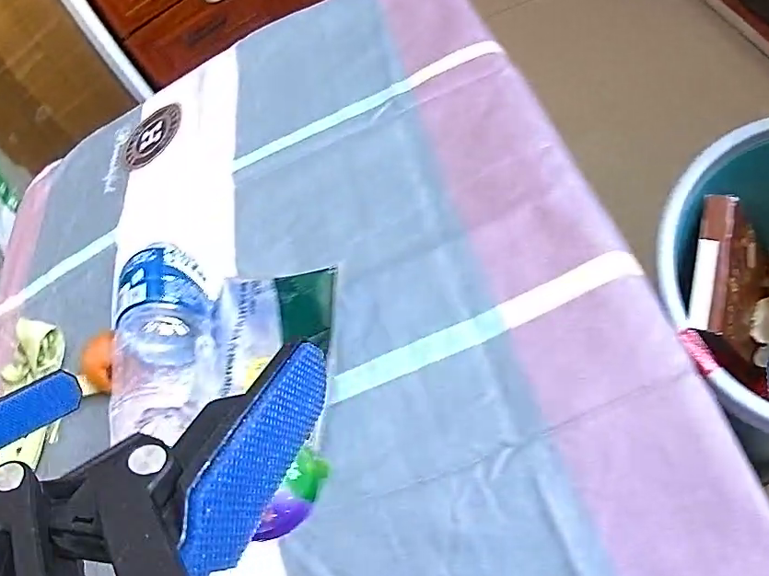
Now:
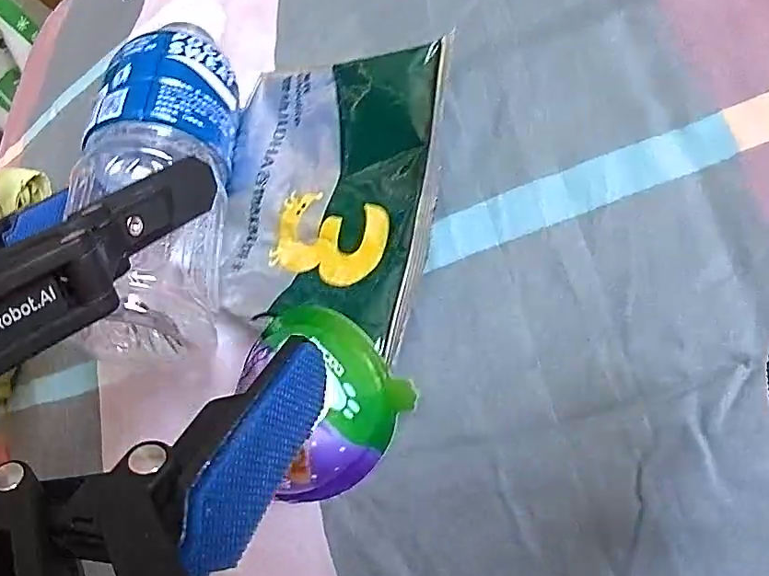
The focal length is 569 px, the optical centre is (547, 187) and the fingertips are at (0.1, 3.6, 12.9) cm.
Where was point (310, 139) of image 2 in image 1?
[262, 323]
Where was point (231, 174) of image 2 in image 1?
[213, 338]
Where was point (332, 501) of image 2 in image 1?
[284, 537]
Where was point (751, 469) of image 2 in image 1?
[515, 504]
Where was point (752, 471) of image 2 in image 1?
[516, 505]
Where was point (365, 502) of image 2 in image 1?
[304, 535]
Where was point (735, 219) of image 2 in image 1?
[502, 368]
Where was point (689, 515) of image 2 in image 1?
[484, 532]
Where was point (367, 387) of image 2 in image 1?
[304, 463]
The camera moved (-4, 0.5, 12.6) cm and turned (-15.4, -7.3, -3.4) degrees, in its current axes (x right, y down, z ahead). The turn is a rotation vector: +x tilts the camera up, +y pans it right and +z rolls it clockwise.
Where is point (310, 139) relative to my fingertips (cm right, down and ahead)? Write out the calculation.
Same point in image 1: (262, 323)
Lens distortion: too large to triangulate
Estimated depth: about 19.1 cm
Right of the camera: about -8.5 cm
Down from the camera: about -1.7 cm
From the fingertips = (right, down, depth) - fingertips = (-8.5, -1.7, 19.1) - (0.1, 3.6, 12.9) = (-8.6, -5.3, 6.2) cm
Would the fingertips close on that exact spot? no
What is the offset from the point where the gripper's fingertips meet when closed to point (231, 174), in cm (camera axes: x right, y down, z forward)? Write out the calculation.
Same point in image 1: (213, 338)
Lens distortion: too large to triangulate
Estimated depth: about 19.6 cm
Right of the camera: about -12.2 cm
Down from the camera: about -0.5 cm
From the fingertips = (right, down, depth) - fingertips = (-12.2, -0.5, 19.6) - (0.1, 3.6, 12.9) = (-12.3, -4.1, 6.7) cm
Would the fingertips close on that exact spot? no
